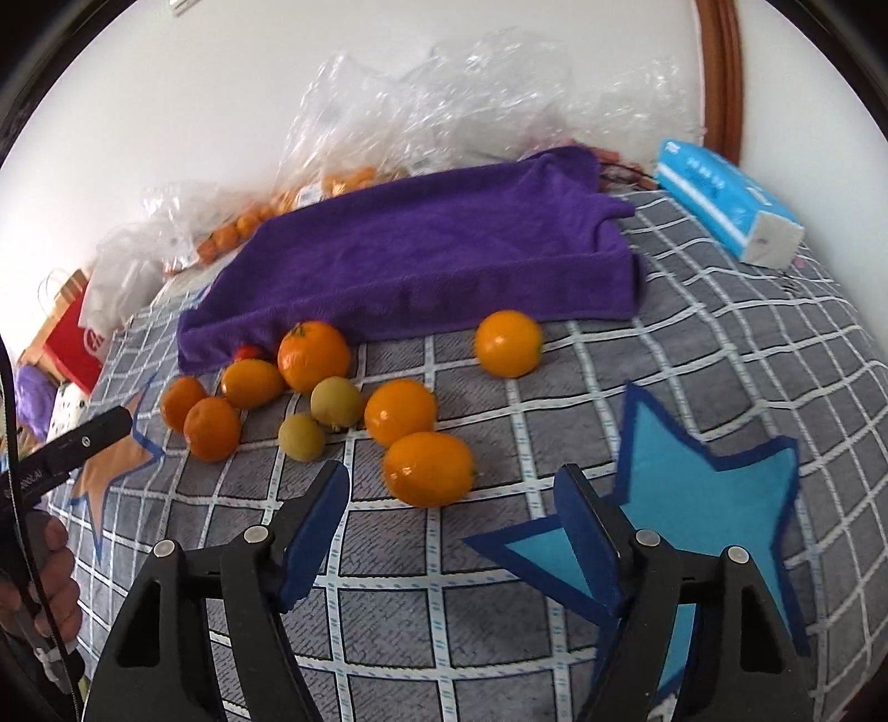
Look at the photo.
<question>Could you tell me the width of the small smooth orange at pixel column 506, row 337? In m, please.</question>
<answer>Best guess: 0.034 meters.</answer>
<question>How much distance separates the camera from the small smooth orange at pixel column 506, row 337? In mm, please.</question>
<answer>Depth: 163 millimeters.</answer>
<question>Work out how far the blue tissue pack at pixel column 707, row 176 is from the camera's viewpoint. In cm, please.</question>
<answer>Around 19.9 centimeters.</answer>
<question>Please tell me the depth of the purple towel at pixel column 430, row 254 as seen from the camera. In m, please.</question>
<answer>Around 0.261 meters.</answer>
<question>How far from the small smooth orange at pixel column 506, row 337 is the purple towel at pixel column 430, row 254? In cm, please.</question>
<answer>About 13.3 centimeters apart.</answer>
